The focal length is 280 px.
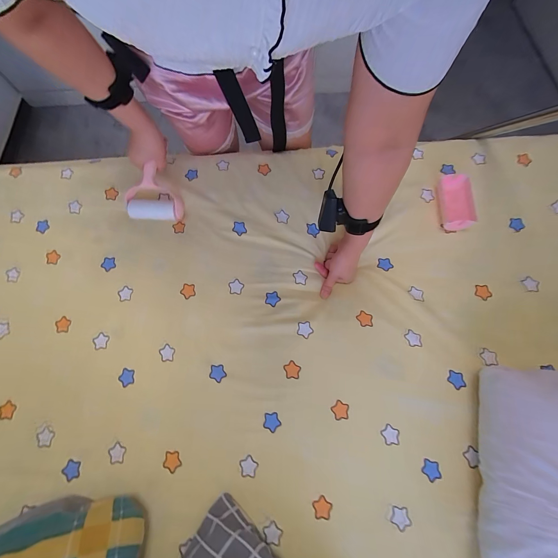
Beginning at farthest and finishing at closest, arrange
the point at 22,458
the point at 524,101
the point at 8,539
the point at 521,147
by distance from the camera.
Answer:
the point at 524,101 → the point at 521,147 → the point at 22,458 → the point at 8,539

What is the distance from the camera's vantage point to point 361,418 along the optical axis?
19.14 inches

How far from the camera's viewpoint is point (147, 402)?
1.655ft

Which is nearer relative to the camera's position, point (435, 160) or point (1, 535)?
point (1, 535)

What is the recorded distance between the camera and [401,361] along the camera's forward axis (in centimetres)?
50.9

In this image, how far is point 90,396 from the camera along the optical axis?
510 mm

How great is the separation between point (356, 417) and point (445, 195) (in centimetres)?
47.5

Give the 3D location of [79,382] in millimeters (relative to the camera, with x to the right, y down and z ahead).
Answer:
(-367, 191, 517)

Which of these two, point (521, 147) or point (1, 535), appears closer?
point (1, 535)

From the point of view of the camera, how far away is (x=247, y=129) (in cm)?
53.6

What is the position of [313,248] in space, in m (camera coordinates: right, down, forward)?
(0.073, -0.066, 0.603)

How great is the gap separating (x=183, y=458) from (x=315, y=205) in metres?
0.54

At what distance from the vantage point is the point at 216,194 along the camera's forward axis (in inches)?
24.70

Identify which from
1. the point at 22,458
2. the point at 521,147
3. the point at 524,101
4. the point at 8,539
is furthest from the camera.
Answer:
the point at 524,101

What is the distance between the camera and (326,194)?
48.6 cm

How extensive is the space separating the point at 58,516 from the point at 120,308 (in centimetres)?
32.1

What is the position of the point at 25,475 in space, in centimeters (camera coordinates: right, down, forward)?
(-42.9, 33.3, 47.5)

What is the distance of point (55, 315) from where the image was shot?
0.56 metres

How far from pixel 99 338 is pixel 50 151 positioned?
1.44 metres

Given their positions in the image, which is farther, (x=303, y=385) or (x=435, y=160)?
(x=435, y=160)

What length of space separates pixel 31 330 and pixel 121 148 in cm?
122.6

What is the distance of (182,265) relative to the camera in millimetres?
590

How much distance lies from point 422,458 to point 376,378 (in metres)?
0.14
